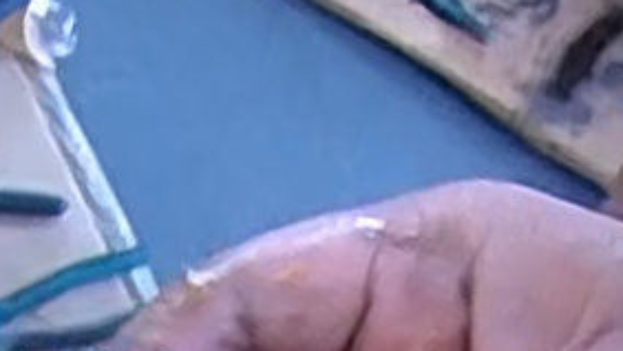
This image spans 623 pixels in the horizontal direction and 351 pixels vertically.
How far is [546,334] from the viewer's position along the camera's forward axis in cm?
22.4

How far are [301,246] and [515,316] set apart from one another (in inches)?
1.29

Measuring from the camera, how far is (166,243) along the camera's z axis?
33.33 inches

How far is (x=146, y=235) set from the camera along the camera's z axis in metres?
0.851

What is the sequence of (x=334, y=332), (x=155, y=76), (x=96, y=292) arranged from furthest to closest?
(x=155, y=76) → (x=96, y=292) → (x=334, y=332)

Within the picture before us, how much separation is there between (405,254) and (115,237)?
2.090 ft

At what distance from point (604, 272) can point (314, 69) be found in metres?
0.707

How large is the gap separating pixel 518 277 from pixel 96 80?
711mm

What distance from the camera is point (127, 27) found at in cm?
94.2

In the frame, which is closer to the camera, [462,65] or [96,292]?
[96,292]

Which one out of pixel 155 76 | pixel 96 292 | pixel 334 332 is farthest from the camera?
pixel 155 76

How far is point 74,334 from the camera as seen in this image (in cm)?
81.3

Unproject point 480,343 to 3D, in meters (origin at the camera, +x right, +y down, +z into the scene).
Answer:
(0.024, 0.024, 0.228)

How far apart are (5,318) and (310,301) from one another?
1.966 ft

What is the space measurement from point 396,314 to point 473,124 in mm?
694

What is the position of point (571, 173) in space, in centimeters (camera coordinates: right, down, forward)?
(14.9, -0.1, 91.6)

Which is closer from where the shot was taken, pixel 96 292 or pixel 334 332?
pixel 334 332

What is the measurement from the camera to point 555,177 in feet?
3.023

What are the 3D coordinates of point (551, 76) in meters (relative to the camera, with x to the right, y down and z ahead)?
(0.141, -0.059, 0.941)

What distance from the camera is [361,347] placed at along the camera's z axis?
234 millimetres

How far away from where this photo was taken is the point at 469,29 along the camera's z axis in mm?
964

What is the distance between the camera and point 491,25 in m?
0.970
